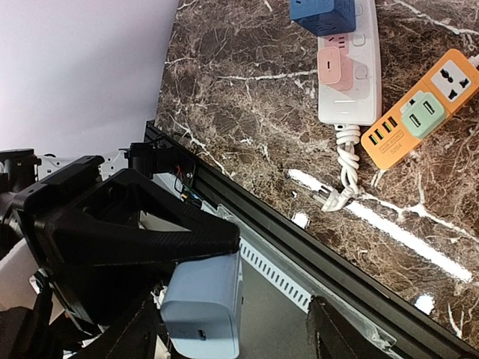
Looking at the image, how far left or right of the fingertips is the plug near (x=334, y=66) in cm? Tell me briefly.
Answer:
Approximately 10.7 centimetres to the right.
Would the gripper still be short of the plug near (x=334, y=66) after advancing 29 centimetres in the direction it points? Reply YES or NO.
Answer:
NO.
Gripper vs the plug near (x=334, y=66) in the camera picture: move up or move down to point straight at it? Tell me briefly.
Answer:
Up, in the image.
